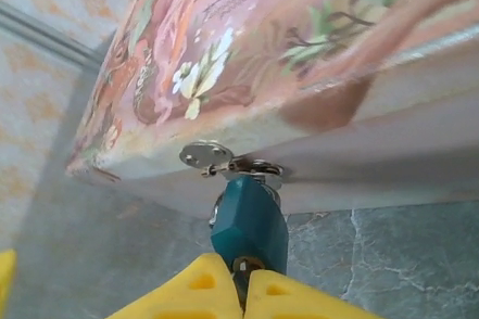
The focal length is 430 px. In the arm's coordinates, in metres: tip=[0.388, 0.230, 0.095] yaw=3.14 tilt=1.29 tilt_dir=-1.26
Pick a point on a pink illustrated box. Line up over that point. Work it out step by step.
Pink illustrated box: at (375, 33)
Spot straight below the gripper: (249, 287)
Offset right in the picture: about 0.048 m
Offset up in the picture: about 0.036 m
Picture right, in the arm's axes = (cos(yaw), sin(yaw)) = (cos(3.14), sin(3.14)) = (-1.000, 0.002)
Picture up, in the arm's axes = (-sin(yaw), cos(yaw)) = (-0.002, -1.000)
Move = offset right * picture right + offset up * picture up = 0.048 * (-1.000, 0.002) + 0.036 * (-0.002, -1.000) = (-0.048, -0.036) m
Goal = tip + move = (0.388, 0.230) + (-0.048, -0.036) = (0.340, 0.194) m
Length of the move = sqrt((-0.048)^2 + (-0.036)^2) = 0.060 m
Lined up to begin with (within 0.02 m)? 0.060 >= 0.02, so no
